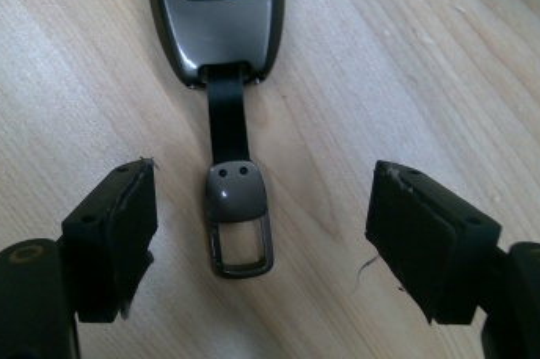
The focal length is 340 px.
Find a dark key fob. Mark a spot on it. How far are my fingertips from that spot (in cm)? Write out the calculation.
Where the fingertips would meet: at (261, 196), depth ≈ 11.2 cm
Dark key fob: at (217, 18), depth ≈ 9.9 cm
Ahead = object depth − fingertip depth = 9.9 − 11.2 = -1.3 cm
Right of the fingertips ≈ -1.4 cm
Down from the fingertips ≈ -5.3 cm
Distance = √(ahead² + right² + down²) = √((-1.3)² + (-1.4)² + (-5.3)²) = 5.6 cm
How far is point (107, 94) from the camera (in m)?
0.119
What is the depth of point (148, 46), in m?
0.117
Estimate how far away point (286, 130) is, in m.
0.124
